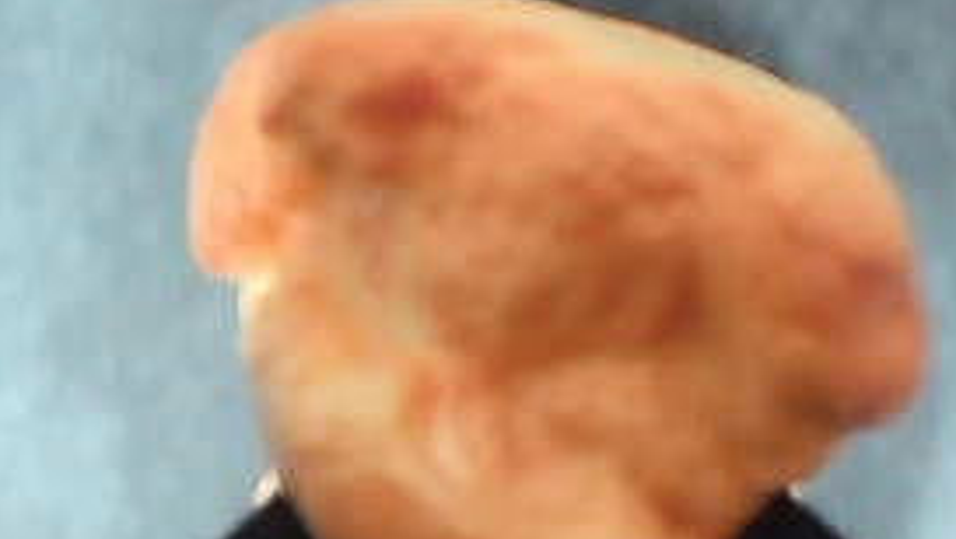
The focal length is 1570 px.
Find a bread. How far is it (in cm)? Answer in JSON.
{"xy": [576, 271], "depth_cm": 9.1}
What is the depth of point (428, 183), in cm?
9.4
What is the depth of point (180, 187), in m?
0.144
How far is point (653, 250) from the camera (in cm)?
9.2
